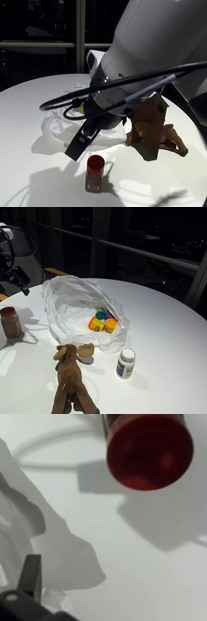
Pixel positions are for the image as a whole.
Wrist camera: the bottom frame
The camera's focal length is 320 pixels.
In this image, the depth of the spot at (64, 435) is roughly 27.5 centimeters.
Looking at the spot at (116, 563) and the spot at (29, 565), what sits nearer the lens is the spot at (29, 565).
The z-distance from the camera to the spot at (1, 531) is 30.8 centimeters.
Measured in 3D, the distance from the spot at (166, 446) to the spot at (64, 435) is 13.2 centimeters.
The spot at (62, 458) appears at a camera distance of 29.0 centimeters.
